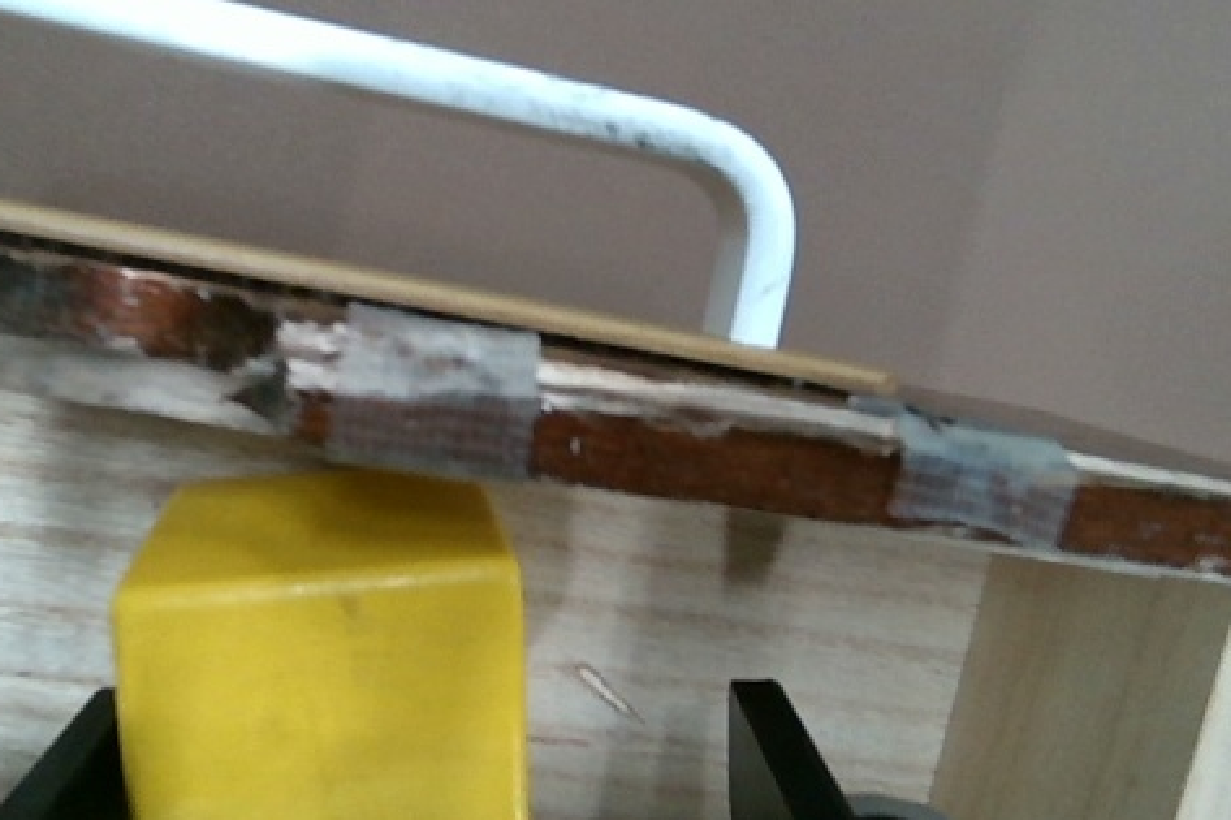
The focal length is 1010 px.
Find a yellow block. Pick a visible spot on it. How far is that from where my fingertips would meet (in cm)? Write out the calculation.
Where the fingertips would meet: at (442, 704), depth ≈ 16.4 cm
Yellow block: at (321, 631), depth ≈ 11.8 cm
Ahead = object depth − fingertip depth = 11.8 − 16.4 = -4.6 cm
Right of the fingertips ≈ -1.1 cm
Down from the fingertips ≈ -2.5 cm
Total distance = √(ahead² + right² + down²) = √((-4.6)² + (-1.1)² + (-2.5)²) = 5.3 cm
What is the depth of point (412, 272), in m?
0.28
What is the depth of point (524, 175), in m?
0.28
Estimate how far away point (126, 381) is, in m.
0.11
